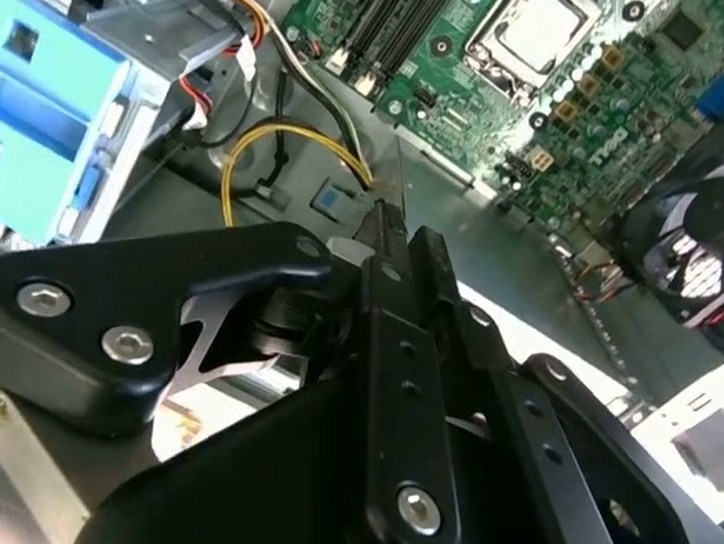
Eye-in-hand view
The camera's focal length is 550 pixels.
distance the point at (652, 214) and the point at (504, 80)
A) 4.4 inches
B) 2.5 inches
A
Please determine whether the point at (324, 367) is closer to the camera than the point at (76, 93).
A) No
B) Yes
B
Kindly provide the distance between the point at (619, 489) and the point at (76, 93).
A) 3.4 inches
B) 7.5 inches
B
